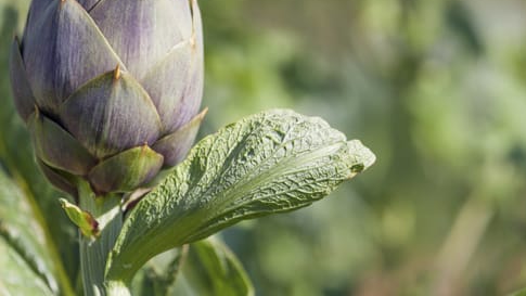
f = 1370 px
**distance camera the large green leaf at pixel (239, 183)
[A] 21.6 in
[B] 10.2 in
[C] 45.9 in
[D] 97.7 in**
[A]

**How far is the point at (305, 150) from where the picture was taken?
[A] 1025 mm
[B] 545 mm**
[B]

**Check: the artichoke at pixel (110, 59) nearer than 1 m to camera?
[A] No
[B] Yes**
[B]

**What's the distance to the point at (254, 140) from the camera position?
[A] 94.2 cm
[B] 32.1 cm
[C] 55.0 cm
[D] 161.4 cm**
[C]

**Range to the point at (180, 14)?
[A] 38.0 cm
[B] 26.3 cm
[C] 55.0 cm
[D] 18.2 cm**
[C]

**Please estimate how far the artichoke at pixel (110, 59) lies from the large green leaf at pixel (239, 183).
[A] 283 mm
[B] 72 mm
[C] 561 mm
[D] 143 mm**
[B]

